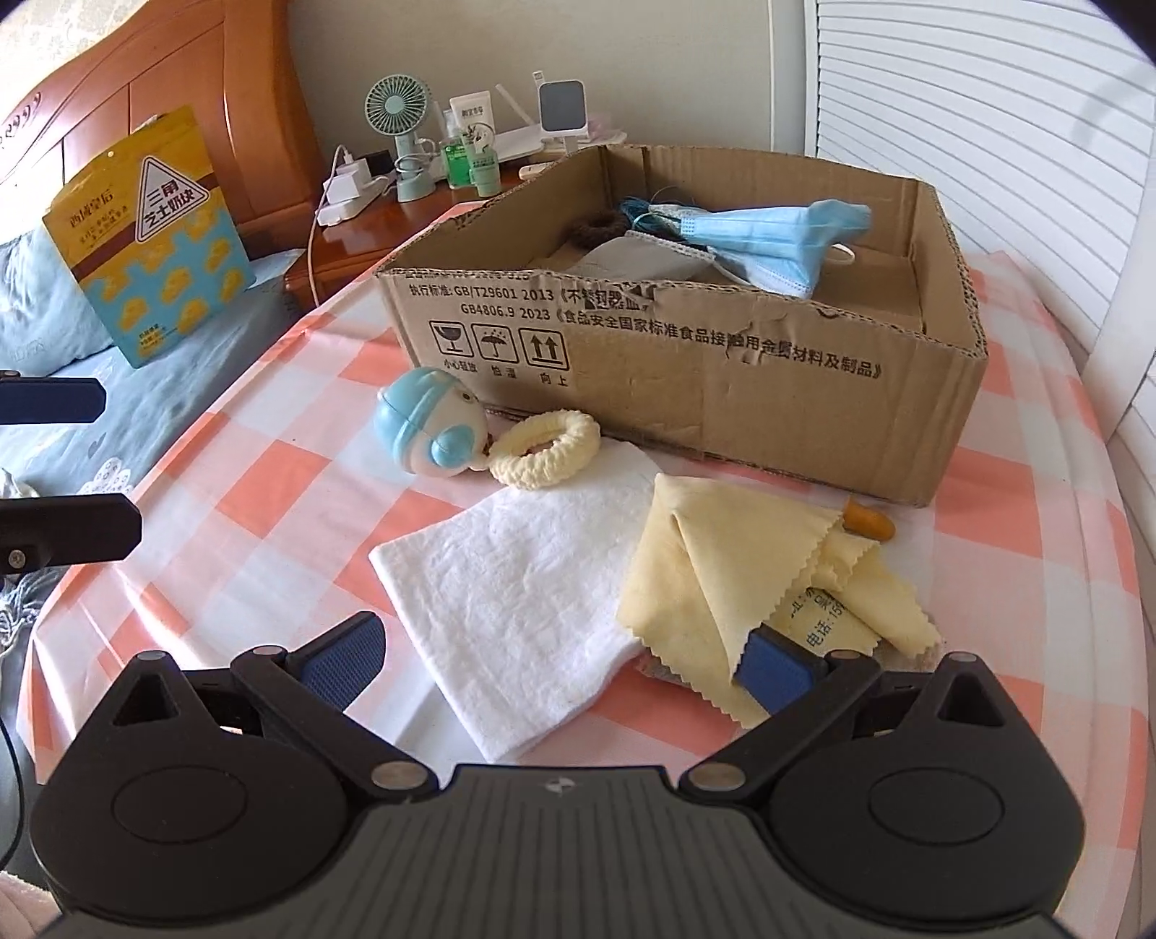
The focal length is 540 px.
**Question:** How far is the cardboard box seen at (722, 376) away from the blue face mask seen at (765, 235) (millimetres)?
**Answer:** approximately 112 millimetres

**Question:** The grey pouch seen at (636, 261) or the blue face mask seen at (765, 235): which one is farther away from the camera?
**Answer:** the grey pouch

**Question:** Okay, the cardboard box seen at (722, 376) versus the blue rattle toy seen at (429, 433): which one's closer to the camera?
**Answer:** the cardboard box

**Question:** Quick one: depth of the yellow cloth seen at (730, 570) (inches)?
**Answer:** approximately 6.1 inches

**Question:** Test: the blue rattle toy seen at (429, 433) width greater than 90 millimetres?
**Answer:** nope

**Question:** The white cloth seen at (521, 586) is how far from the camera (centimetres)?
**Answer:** approximately 18.4 centimetres

